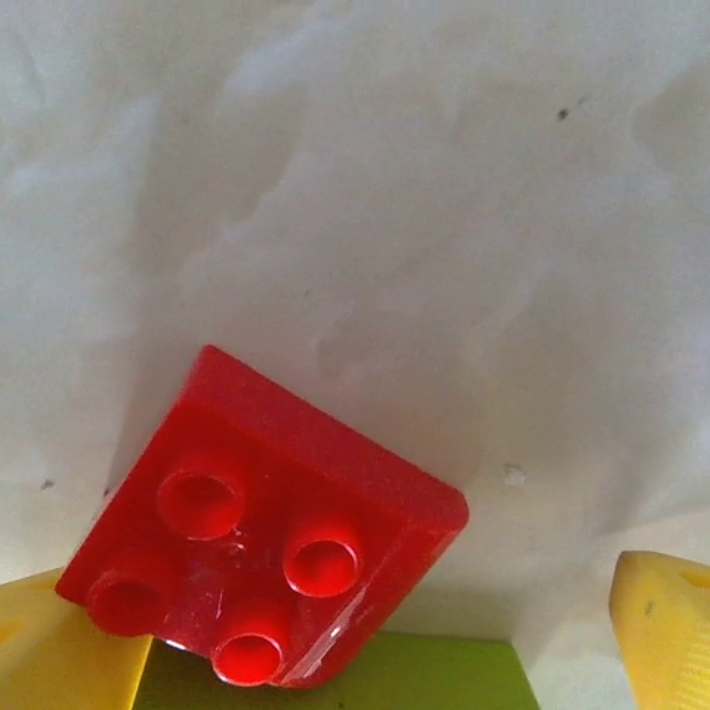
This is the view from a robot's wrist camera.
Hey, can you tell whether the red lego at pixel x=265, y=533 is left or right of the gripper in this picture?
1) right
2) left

2

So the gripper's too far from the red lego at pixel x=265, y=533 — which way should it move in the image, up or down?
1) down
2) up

2

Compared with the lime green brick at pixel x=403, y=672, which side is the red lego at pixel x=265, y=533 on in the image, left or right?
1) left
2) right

1

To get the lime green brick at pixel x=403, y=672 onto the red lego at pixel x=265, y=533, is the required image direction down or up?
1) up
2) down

1

